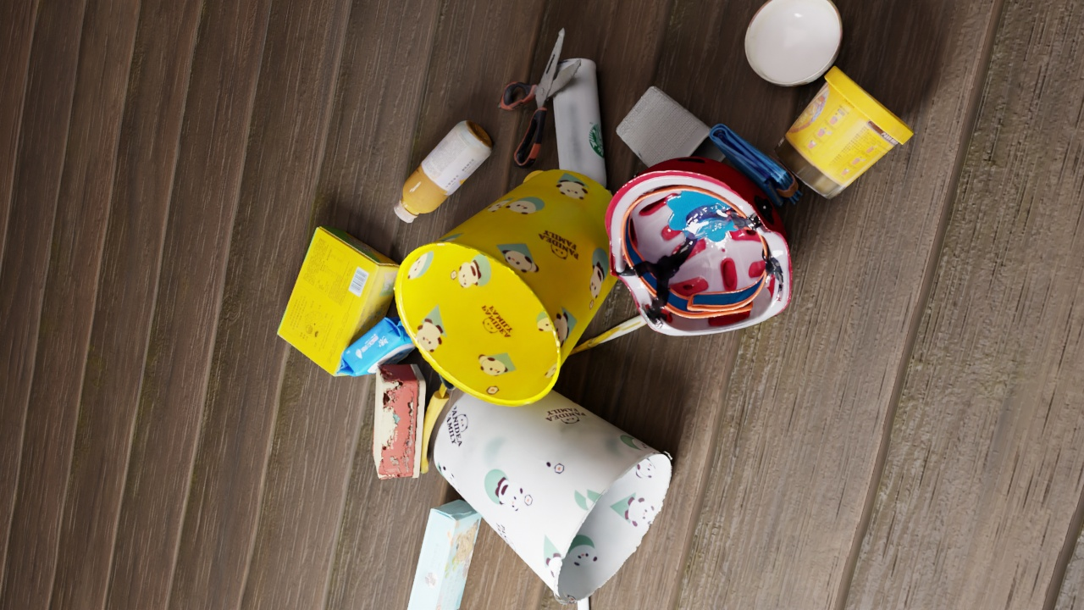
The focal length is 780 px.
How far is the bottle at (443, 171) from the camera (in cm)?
121.5
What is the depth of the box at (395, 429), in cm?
120.9
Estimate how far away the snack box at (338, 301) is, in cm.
131.4
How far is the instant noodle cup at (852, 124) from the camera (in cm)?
91.0
